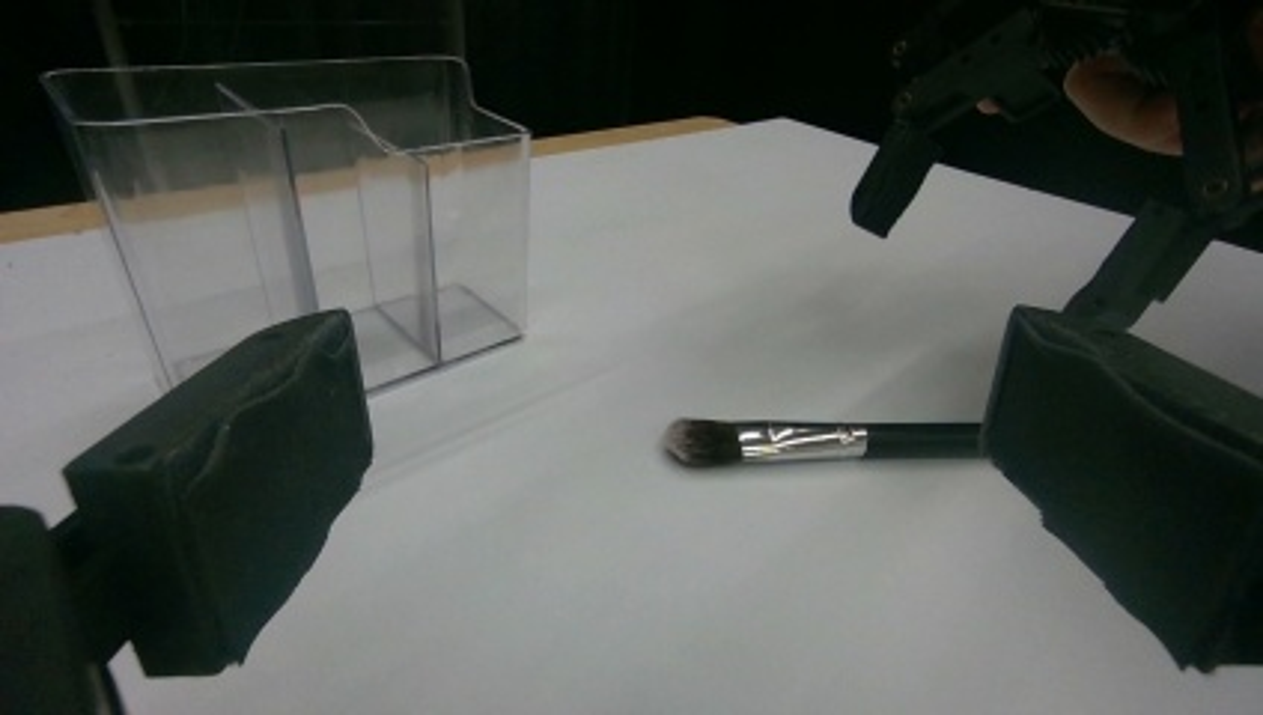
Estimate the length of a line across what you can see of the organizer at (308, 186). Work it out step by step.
Physical size ≈ 12.3 cm
Edges: (111, 234), (525, 219)
Apparent size = √((525 − 111)² + (234 − 219)²) = 414 px
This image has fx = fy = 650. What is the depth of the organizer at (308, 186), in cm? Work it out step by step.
Distance = focal length × physical size ÷ apparent size = 650 × 12.3 ÷ 414 = 19.3 cm
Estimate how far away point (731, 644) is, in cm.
16.2
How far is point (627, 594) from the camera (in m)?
0.172
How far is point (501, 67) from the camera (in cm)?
227.8
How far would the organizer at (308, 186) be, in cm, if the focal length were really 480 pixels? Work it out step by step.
Distance = focal length × physical size ÷ apparent size = 480 × 12.3 ÷ 414 = 14.3 cm
